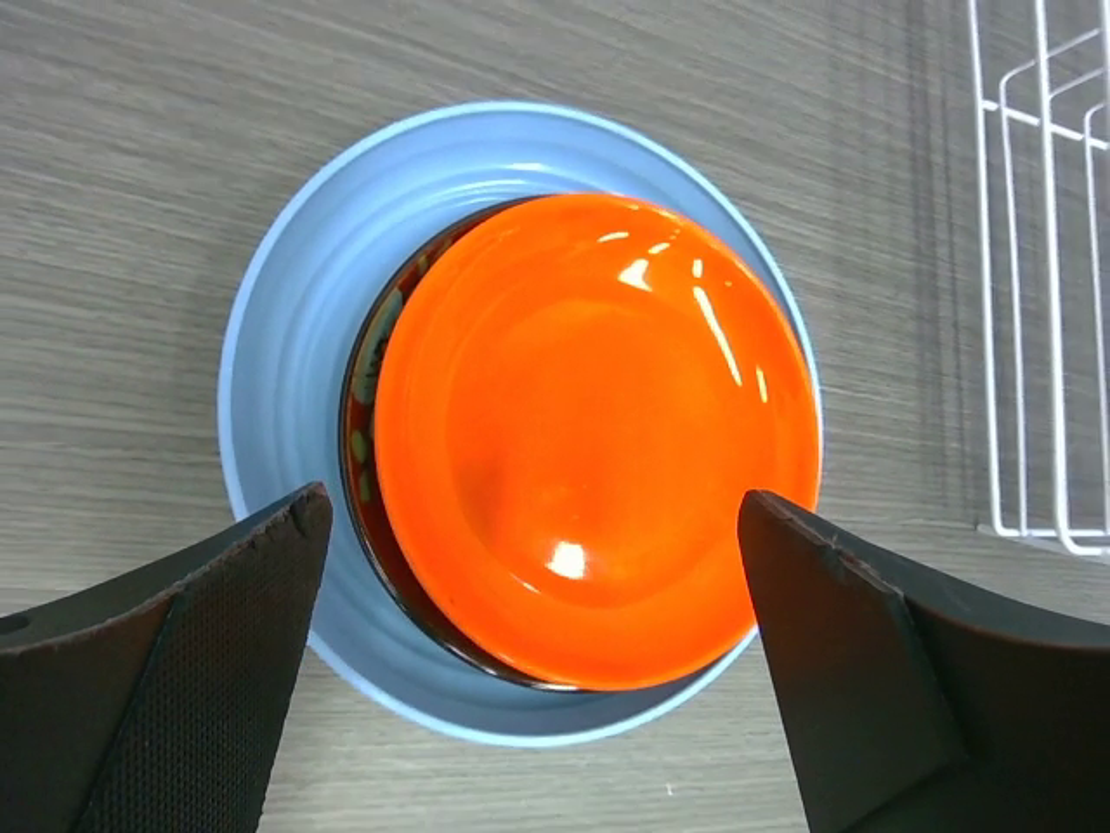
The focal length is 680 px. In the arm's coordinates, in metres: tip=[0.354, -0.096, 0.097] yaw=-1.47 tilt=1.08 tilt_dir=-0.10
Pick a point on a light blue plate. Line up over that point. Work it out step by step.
Light blue plate: at (425, 172)
Where the gripper would land: (482, 511)
Gap right in the image ≈ -0.017 m
Gap up in the image ≈ 0.106 m
Image right, in the arm's axes = (cos(yaw), sin(yaw)) = (cos(-1.47), sin(-1.47)) = (0.101, -0.995)
Image up, in the arm's axes = (-sin(yaw), cos(yaw)) = (0.995, 0.101)
Move = gap right × image right + gap up × image up = -0.017 × (0.101, -0.995) + 0.106 × (0.995, 0.101) = (0.104, 0.028) m
Target = tip + move = (0.354, -0.096) + (0.104, 0.028) = (0.458, -0.068) m
Length of the move = √(0.104² + 0.028²) = 0.108 m
Lined up before moving (within 0.02 m)? 0.108 ≥ 0.02, so no
